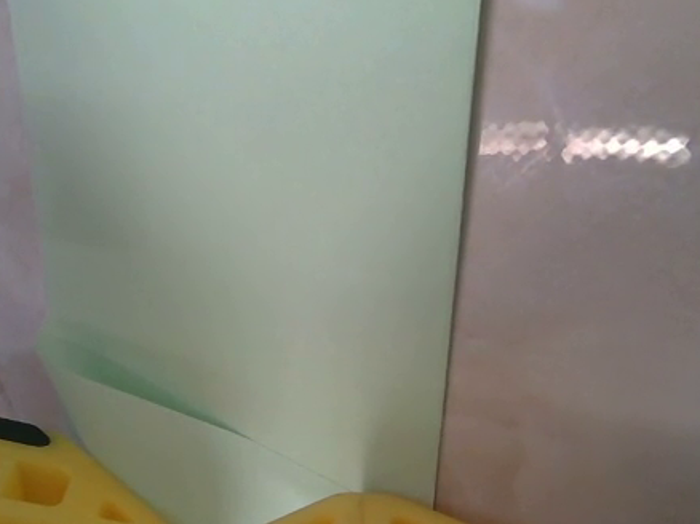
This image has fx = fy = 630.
Pick the farther one: the table @ 651,377 or the surface at 90,51. -> The surface at 90,51.
Which would the camera see as farther away: the surface at 517,440 or the surface at 176,444? -> The surface at 176,444.
Say whether the surface at 475,142 is located less than 3.2 cm from the camera that shot this. -> Nope.
Let me know the depth of the surface at 250,489. -> 10.5 cm.
Depth reading at the surface at 23,446? -> 11.7 cm.
